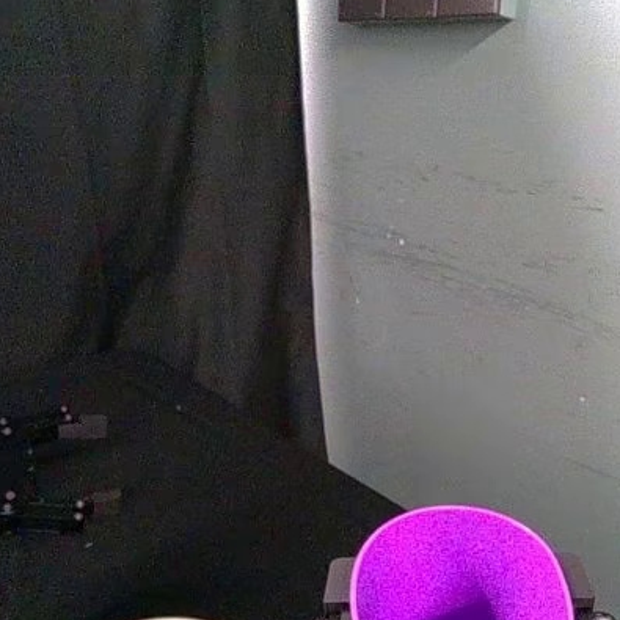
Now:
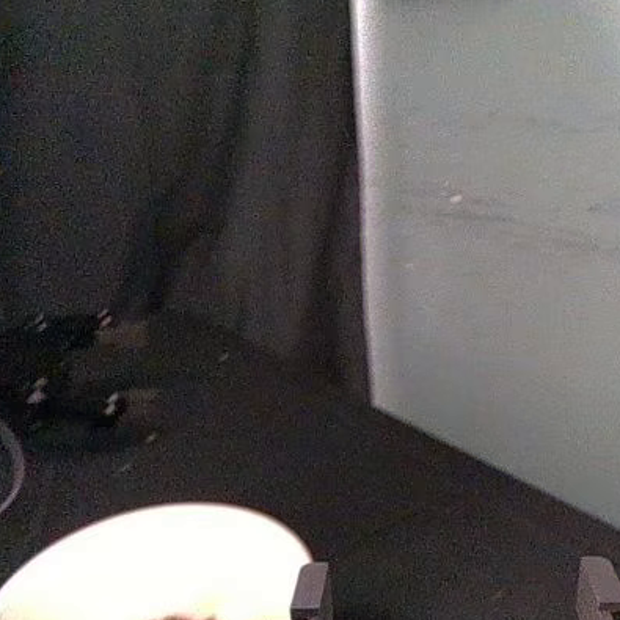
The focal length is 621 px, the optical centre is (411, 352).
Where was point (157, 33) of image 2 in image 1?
[103, 81]
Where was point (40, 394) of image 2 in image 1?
[9, 509]
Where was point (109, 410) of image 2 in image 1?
[77, 516]
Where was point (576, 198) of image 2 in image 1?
[514, 253]
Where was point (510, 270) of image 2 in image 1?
[453, 314]
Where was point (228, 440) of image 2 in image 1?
[186, 506]
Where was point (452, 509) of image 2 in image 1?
hidden
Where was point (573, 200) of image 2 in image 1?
[511, 254]
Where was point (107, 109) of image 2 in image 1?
[53, 157]
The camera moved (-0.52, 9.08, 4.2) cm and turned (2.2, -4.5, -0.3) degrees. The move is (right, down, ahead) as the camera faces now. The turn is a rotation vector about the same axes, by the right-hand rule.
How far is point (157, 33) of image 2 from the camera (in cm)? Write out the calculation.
Same point in image 1: (103, 81)
Lens distortion: small
Without the rotation = (103, 81) rotated by (-2.2, 4.5, 0.3) degrees = (167, 116)
Shift in y = 116 - 33 = 83 px
Pixels from centre = 116 - 352 = -236 px
Depth = (focal length × move down - pixels from centre × move ahead) / shift = (621 × 9.08 - (-236) × 4.2) / 83 = (5638.68 - (-991.2)) / 83 = 6629.88 / 83 = 79.9 cm
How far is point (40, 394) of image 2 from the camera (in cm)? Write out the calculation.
Same point in image 1: (9, 509)
Lens distortion: small
Without the rotation = (9, 509) rotated by (-2.2, 4.5, 0.3) degrees = (71, 525)
Shift in y = 525 - 394 = 131 px
Pixels from centre = 525 - 352 = 173 px
Depth = (focal length × move down - pixels from centre × move ahead) / shift = (621 × 9.08 - 173 × 4.2) / 131 = (5638.68 - 726.6) / 131 = 4912.08 / 131 = 37.5 cm
